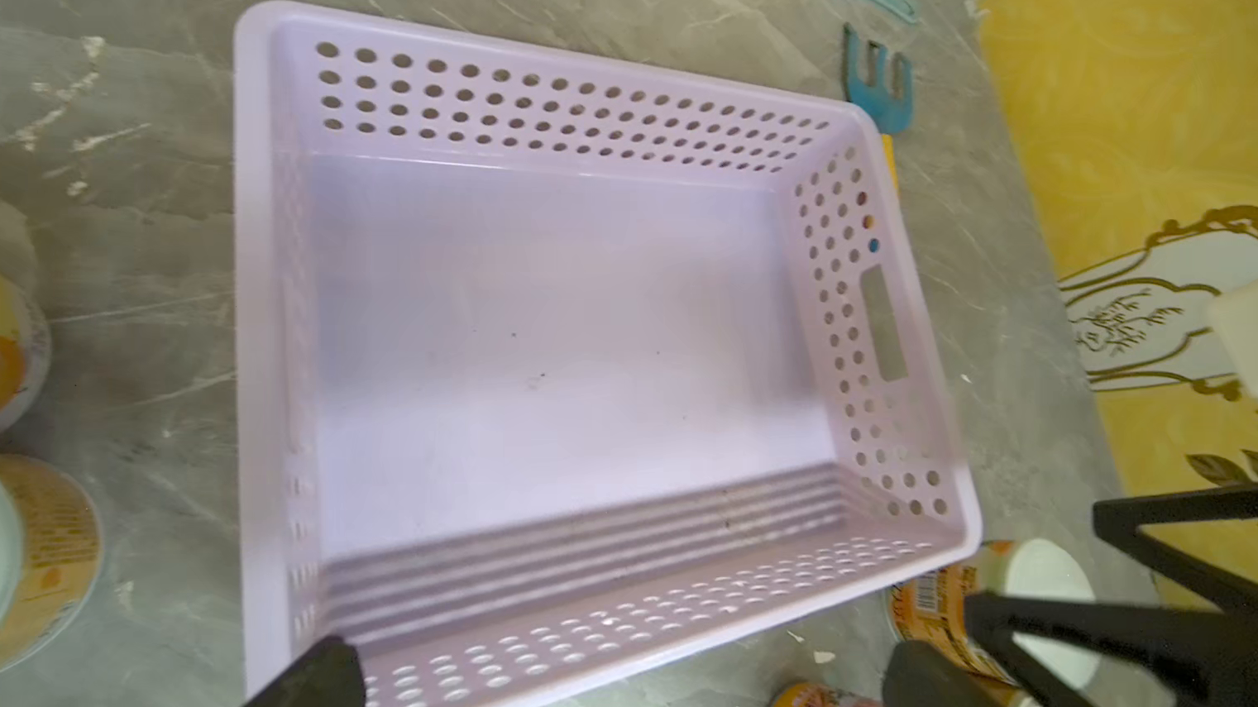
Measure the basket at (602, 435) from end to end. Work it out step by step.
Real size ~ 25.8 cm
Endpoints: (600, 58), (614, 679)
Size in the image = sqrt((614 - 600)**2 + (679 - 58)**2) = 621 px
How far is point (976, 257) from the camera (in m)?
0.508
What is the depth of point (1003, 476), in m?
0.451
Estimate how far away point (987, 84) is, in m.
0.593
